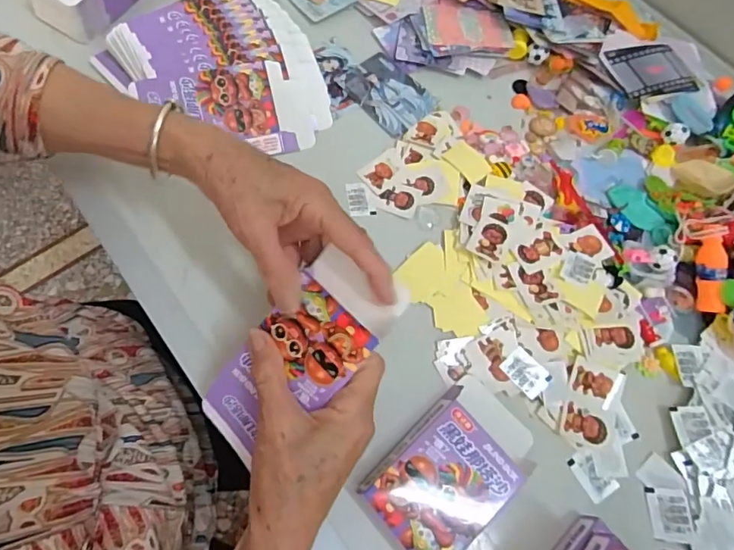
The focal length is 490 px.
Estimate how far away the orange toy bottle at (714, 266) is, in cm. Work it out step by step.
Edge pixels: (711, 229), (711, 314)
True span: about 6.9 cm
Span in pixels = 314 - 229 = 85 px
Distance = focal length * true span / span in pixels = 490 * 6.9 / 85 = 39.8 cm
